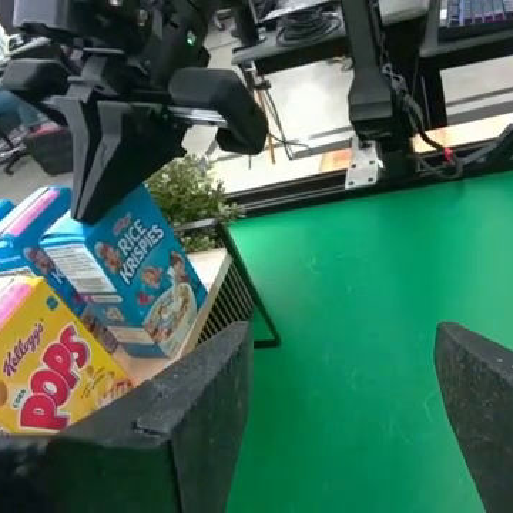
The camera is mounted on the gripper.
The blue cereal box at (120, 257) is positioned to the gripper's left.
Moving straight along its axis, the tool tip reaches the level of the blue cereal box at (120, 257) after 19 centimetres.
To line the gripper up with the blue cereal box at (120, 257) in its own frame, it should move 13 centimetres left and 5 centimetres down.
